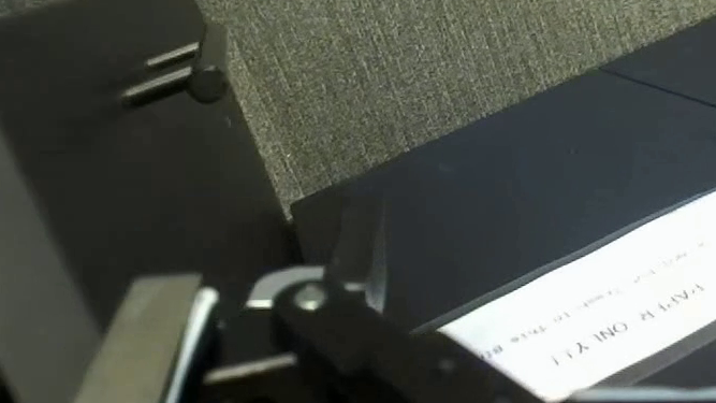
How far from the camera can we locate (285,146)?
107.3cm

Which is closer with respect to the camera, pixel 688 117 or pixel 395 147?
pixel 688 117

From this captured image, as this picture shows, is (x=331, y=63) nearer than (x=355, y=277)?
No

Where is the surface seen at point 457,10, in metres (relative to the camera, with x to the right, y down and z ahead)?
(0.135, -0.260, 1.050)

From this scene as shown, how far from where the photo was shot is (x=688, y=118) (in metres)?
0.667

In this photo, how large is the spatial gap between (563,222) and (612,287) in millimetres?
125

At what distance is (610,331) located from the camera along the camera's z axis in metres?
0.438

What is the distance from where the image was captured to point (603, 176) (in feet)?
2.084

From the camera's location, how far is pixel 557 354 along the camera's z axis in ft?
1.444

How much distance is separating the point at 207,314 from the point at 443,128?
3.293ft

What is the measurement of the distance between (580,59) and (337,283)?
3.424 feet

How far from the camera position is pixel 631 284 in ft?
1.541

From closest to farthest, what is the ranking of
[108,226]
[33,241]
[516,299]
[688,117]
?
[33,241] < [108,226] < [516,299] < [688,117]

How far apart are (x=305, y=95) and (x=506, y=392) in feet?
3.233

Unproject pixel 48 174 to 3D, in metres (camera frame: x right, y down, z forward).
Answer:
(-0.068, -0.006, 0.186)

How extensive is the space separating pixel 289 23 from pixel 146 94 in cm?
76.4

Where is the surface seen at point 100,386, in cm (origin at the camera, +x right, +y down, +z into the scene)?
(-3.0, 2.2, 10.2)

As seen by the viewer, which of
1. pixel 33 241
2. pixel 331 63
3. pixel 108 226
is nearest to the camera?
pixel 33 241

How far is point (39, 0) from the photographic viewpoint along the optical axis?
0.971 metres

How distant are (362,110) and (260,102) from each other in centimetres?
13.5

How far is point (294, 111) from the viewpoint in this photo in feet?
3.480

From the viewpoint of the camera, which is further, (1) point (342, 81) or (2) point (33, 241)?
(1) point (342, 81)

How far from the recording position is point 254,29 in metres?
1.019
